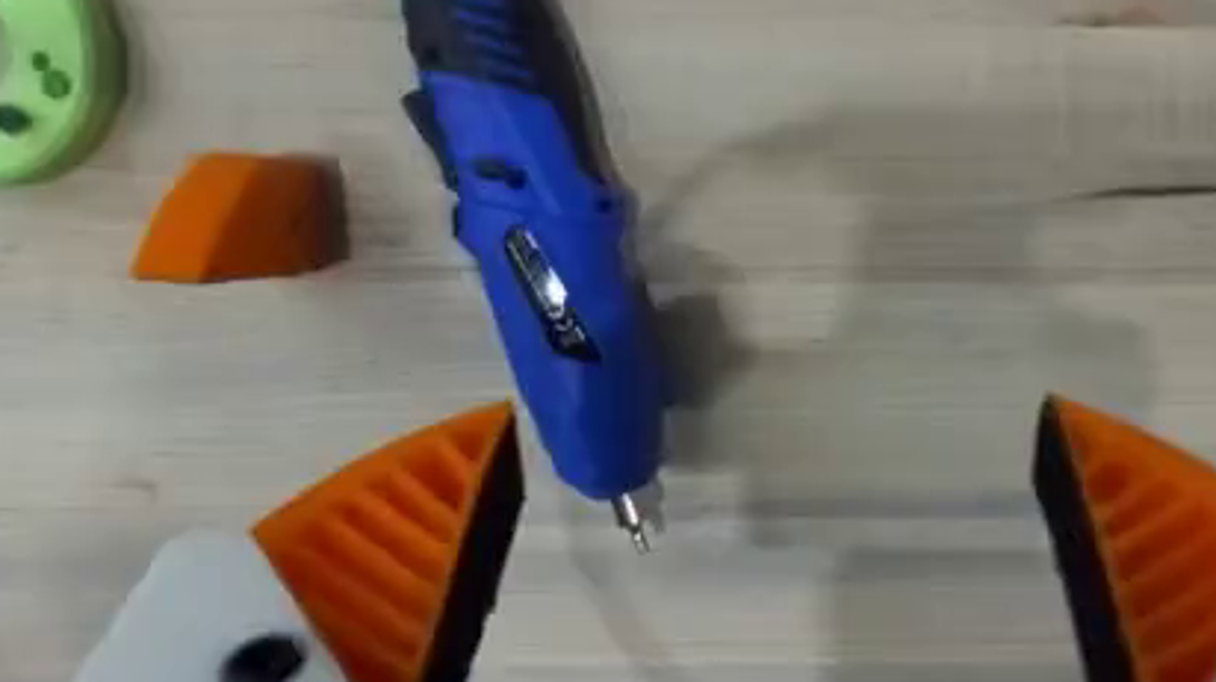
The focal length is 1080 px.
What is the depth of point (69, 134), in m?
0.36
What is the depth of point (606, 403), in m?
0.35
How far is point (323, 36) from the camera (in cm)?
37.7
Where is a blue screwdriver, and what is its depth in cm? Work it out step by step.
Location: (500, 110)
Endpoints: (467, 250), (621, 189)
Span in pixels = √((621 - 467)² + (250 - 189)²) = 166 px
Actual span ≈ 5.4 cm
Depth = focal length × actual span / span in pixels = 1080 × 5.4 / 166 = 35.1 cm
